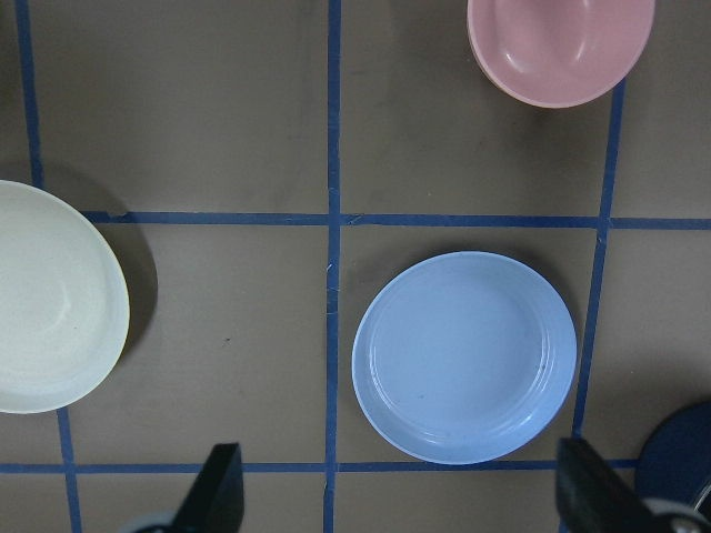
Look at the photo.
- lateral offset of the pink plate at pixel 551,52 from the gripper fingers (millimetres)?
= right by 143
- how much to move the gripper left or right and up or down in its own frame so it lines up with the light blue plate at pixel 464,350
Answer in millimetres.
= right by 86; down by 54
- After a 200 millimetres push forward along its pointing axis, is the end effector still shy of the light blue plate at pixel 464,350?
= Yes.
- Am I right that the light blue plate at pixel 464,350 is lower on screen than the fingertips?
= No.
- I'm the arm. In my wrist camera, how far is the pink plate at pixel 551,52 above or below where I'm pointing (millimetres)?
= up by 200
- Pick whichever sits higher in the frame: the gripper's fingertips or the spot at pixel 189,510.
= The gripper's fingertips.
